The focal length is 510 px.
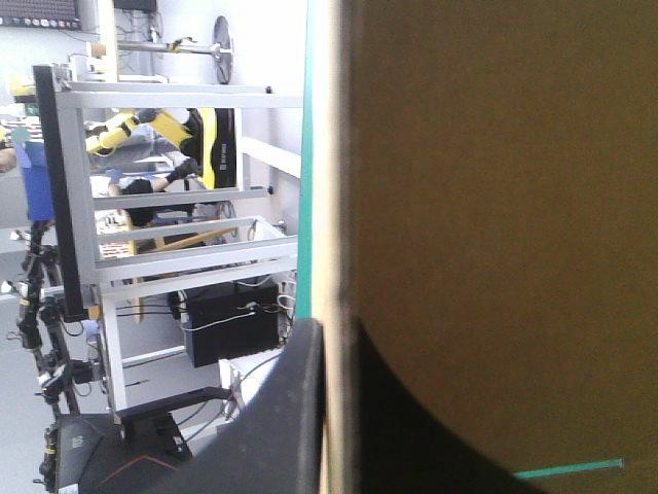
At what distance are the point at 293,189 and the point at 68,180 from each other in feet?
3.367

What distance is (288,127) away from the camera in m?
2.252

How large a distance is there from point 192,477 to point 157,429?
4.966 ft

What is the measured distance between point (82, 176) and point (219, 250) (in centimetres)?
48.4

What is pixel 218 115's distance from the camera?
8.986 ft

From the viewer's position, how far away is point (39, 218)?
1735mm

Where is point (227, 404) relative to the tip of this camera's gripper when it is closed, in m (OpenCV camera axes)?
(-0.305, 0.541, 1.476)

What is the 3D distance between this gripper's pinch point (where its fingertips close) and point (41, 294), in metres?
1.720

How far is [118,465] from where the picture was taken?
4.136 ft

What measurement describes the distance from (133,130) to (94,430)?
1.932m

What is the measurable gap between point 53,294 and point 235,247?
571 mm

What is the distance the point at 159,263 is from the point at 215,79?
1.946m

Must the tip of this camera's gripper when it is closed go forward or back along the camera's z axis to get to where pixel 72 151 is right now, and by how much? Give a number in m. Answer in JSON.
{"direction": "forward", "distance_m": 1.298}

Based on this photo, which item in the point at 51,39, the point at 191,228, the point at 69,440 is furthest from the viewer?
the point at 51,39

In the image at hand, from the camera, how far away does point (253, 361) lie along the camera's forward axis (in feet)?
5.501

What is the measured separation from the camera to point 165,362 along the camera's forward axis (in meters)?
2.309

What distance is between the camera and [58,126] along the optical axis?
1.351 meters

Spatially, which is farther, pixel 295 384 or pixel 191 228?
pixel 191 228

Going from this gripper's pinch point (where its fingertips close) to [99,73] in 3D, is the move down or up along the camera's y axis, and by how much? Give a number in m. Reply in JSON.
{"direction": "up", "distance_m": 0.884}

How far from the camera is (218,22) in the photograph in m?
3.059

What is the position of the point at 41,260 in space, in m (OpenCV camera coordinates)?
(-0.899, 0.125, 1.631)

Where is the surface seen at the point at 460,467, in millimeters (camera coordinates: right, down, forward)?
(16, 30, 62)

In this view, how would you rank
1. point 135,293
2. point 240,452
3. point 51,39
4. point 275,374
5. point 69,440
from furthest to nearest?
point 51,39 > point 135,293 > point 69,440 > point 275,374 > point 240,452

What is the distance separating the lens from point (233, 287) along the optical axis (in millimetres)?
2039

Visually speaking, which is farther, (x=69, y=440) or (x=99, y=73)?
(x=99, y=73)

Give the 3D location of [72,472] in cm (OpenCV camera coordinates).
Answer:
(-59.9, 59.7, 122.1)

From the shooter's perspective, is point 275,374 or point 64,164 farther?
point 64,164
